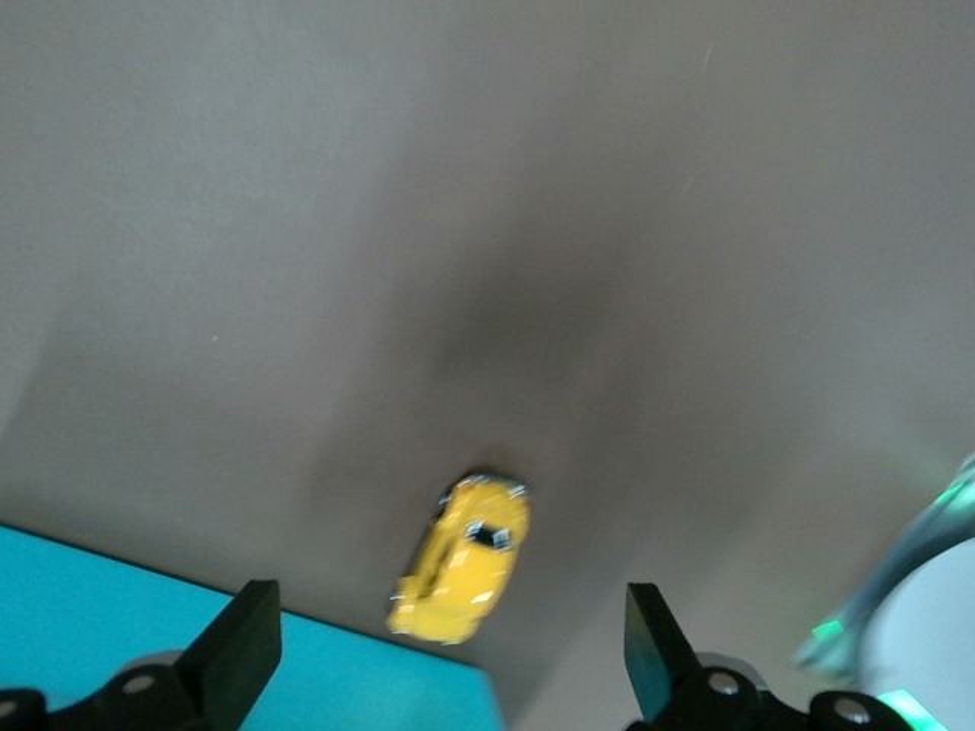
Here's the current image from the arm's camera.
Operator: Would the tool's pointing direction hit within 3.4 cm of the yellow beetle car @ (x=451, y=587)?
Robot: no
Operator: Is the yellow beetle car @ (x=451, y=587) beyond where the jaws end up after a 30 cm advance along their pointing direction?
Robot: no
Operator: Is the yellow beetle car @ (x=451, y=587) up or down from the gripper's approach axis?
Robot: down
